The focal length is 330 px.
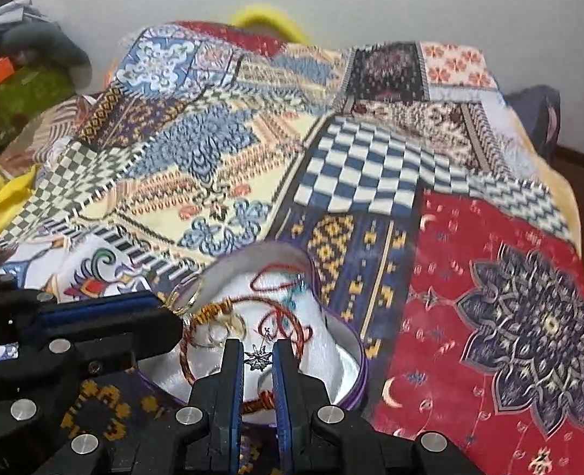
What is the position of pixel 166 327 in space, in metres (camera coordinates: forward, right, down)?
(0.116, -0.047, 0.034)

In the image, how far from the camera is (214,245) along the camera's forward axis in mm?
222

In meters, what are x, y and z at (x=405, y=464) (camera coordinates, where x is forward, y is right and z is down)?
(0.063, 0.029, 0.052)

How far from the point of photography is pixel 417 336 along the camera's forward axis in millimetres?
157

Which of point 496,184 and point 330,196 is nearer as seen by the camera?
point 330,196

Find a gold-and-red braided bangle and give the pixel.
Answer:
[188, 365]

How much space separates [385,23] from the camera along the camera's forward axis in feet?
3.475

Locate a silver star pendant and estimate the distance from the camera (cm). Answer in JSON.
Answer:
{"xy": [257, 358], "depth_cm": 14.2}

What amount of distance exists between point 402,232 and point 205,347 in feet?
0.442

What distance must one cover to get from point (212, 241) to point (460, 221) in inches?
6.66

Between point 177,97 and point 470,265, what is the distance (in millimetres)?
464

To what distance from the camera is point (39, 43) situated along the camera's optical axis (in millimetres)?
1021

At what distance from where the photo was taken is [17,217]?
0.347 meters

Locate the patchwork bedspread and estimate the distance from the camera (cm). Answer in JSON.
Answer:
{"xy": [505, 316], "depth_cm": 15.4}

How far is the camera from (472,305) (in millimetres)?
162

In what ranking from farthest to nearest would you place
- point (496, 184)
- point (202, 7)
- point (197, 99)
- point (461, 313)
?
point (202, 7)
point (197, 99)
point (496, 184)
point (461, 313)

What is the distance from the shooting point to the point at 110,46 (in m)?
1.242

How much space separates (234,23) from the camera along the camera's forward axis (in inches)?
45.33

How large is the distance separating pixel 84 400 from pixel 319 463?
0.146 metres

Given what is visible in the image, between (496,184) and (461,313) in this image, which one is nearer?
(461,313)
